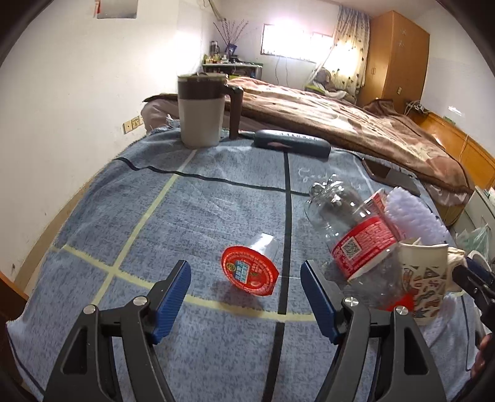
Measure the width of the red lid at pixel (251,271) from the image. (in inches) Format: JSON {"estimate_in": 1.7}
Estimate depth: the barcode. (in inches) Format: JSON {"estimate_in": 5.3}
what is distance of the red lid at pixel (251,271) to the camera
(in inches) Format: JSON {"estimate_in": 5.3}
